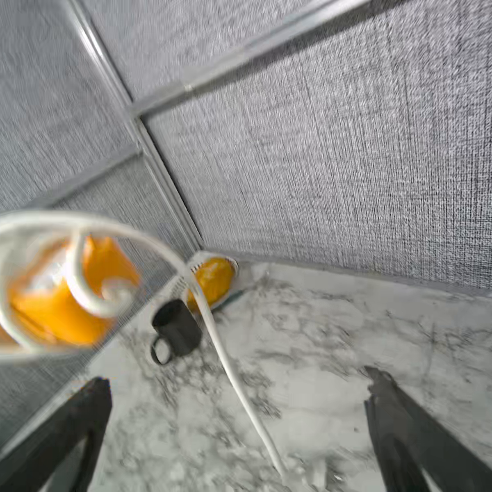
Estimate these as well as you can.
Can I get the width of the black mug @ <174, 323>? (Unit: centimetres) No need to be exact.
Around 9 centimetres across.
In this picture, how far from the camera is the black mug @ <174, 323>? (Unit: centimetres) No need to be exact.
Roughly 58 centimetres.
